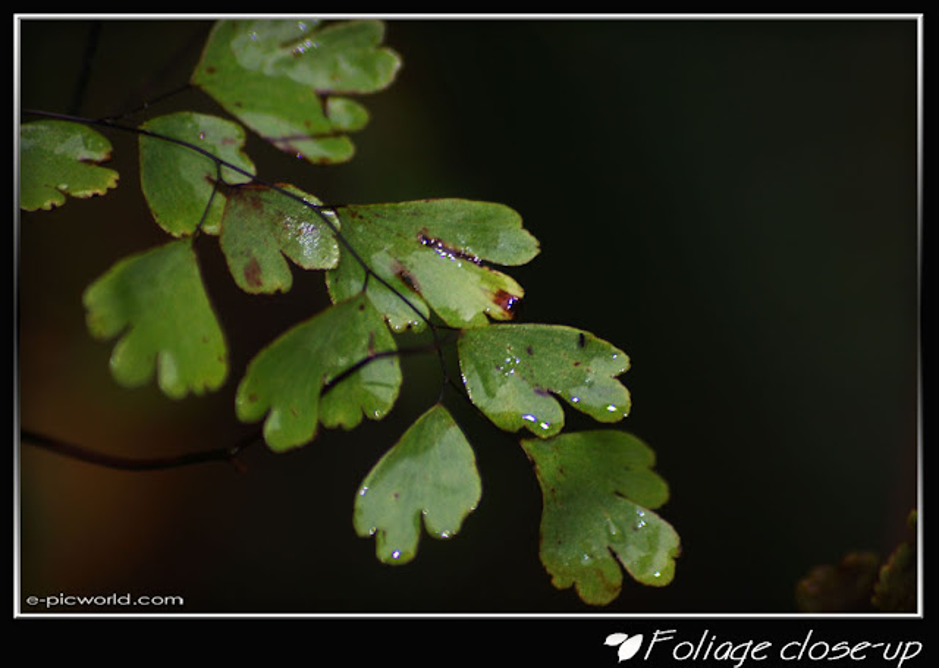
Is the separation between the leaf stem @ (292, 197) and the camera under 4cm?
no
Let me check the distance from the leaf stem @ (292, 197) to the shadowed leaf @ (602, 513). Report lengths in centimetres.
3.9
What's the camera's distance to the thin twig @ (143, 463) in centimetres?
8.2
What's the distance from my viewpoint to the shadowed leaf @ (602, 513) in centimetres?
7.5
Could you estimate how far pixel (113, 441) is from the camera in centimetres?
8.1
